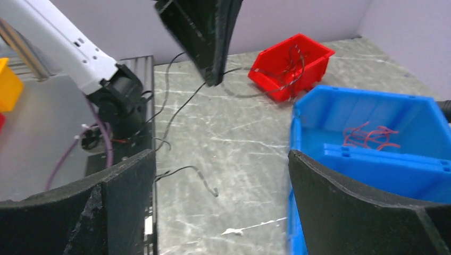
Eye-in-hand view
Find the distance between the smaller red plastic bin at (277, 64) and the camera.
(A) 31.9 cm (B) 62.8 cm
B
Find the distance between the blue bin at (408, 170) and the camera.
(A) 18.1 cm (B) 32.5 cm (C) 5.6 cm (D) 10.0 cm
B
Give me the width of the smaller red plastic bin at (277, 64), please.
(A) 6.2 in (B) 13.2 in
A
